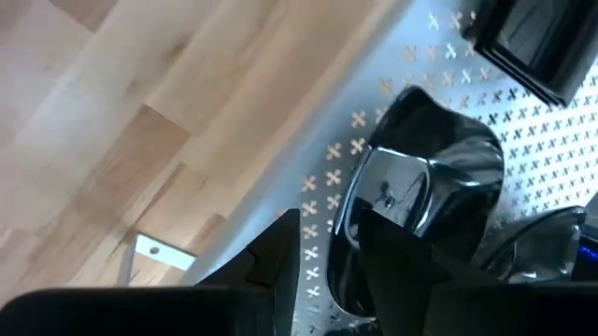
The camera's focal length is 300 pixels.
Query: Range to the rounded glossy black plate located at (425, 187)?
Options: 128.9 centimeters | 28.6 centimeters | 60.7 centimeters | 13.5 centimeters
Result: 13.5 centimeters
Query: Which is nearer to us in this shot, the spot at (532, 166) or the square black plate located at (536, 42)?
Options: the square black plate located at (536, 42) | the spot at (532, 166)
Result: the square black plate located at (536, 42)
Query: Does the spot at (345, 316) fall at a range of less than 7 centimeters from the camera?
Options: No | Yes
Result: No
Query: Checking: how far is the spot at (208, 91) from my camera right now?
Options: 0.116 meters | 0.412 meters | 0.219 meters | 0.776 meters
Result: 0.219 meters
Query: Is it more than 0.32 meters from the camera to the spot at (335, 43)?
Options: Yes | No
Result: No
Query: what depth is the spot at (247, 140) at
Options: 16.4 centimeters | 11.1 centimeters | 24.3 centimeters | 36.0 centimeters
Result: 24.3 centimeters
